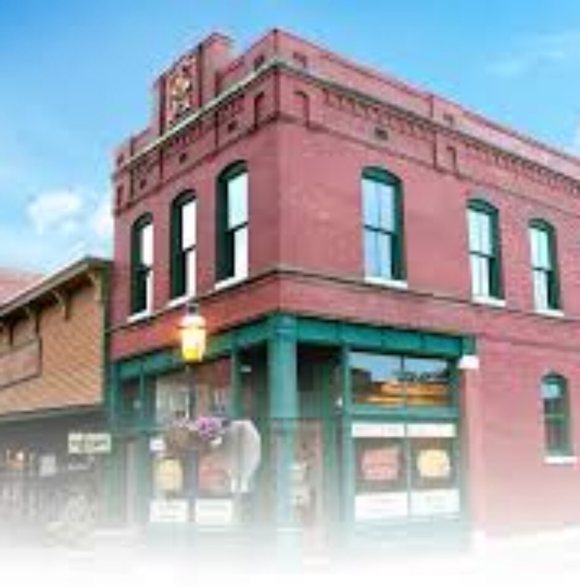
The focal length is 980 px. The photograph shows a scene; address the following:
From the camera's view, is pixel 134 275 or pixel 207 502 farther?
pixel 134 275

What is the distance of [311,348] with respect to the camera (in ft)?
60.7

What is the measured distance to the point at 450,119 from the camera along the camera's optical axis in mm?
21375

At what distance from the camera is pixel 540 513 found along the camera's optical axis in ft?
70.5

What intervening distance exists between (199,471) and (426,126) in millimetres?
8569

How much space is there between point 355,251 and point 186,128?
497 centimetres

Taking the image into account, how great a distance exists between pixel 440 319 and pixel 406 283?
1201 millimetres

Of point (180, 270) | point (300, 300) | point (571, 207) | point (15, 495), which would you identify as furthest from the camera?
point (15, 495)

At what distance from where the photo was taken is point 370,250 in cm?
1911

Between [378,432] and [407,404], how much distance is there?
3.68ft

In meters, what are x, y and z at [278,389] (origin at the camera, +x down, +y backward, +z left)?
(1.65, -16.81, 0.20)

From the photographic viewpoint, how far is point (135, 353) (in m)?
22.1

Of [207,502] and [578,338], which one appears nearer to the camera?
[207,502]

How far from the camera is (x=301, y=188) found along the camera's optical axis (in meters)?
18.0

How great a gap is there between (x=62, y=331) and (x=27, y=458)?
7.32 m

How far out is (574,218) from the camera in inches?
968

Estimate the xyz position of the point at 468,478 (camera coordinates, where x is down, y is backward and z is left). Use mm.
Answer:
(3755, -19844, -3630)

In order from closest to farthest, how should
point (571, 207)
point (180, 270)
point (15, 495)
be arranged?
point (180, 270), point (571, 207), point (15, 495)

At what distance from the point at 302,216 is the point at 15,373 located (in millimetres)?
15098

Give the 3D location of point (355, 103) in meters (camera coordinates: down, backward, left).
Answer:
(-3.74, -19.25, -1.28)

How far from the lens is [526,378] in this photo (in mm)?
21953

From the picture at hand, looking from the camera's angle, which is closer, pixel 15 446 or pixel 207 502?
pixel 207 502

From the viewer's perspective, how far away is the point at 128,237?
75.7 ft
